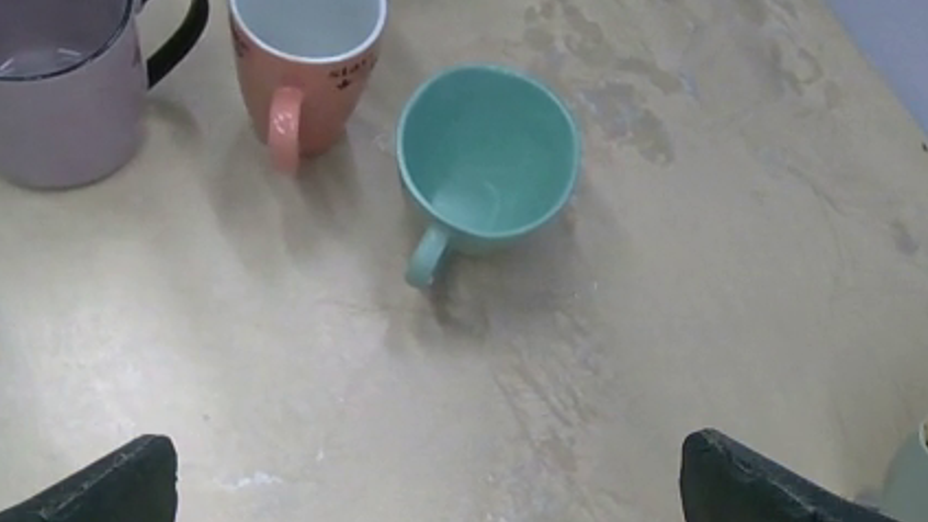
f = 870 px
Question: From the camera's view, which way, right or left, would the gripper need to slide to meet the pale mug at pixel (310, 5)? Answer in JSON.
Answer: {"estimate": "left"}

Question: From the camera's view, which side of the gripper, right or left, is opposite the side the pale mug is on? Answer in JSON.
Answer: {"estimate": "right"}

